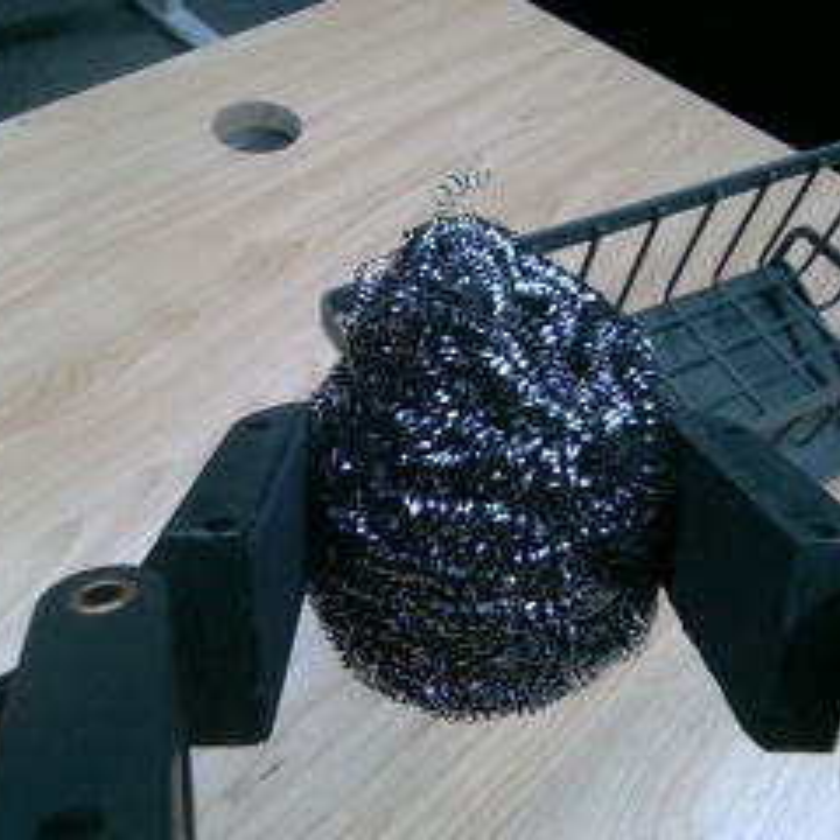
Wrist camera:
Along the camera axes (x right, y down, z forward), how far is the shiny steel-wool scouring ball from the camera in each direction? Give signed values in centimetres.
0.9, 0.6, 8.5
